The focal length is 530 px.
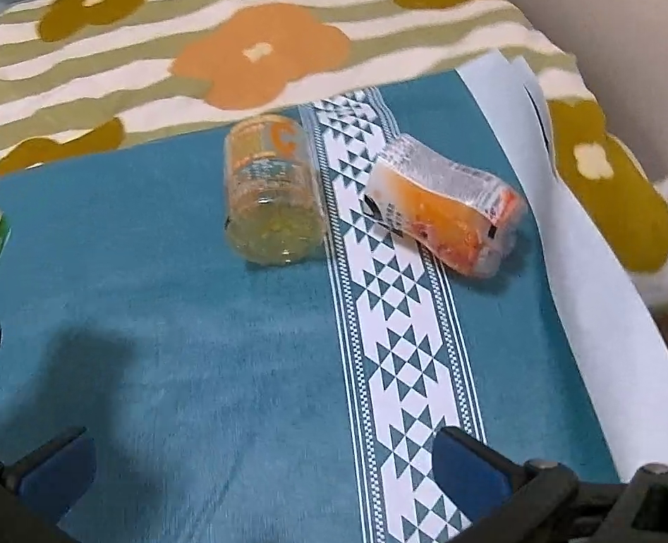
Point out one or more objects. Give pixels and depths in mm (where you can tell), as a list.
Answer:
- cloth (181, 333): 309 mm
- orange cup (444, 211): 288 mm
- yellow-orange cup (270, 191): 295 mm
- white patterned band (401, 333)

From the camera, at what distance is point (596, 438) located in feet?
0.819

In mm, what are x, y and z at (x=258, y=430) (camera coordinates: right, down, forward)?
(-40, 86, 273)

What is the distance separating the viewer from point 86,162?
0.410m

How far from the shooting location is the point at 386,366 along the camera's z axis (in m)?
0.291

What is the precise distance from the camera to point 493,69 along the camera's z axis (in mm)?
414

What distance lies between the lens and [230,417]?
0.278 meters

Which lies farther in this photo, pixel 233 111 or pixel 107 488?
pixel 233 111

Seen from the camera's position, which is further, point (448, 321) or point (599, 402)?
point (448, 321)

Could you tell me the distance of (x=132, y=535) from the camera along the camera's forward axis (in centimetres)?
24.0

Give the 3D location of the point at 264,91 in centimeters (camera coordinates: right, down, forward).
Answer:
(-9.7, -26.6, 73.9)

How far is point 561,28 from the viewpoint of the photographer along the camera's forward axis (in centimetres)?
90.6

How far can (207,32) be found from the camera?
0.836m

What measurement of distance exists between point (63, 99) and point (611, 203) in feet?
2.716

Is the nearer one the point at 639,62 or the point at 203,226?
the point at 203,226

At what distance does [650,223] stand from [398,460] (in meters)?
0.434

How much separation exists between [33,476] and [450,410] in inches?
8.94

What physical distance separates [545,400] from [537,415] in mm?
10
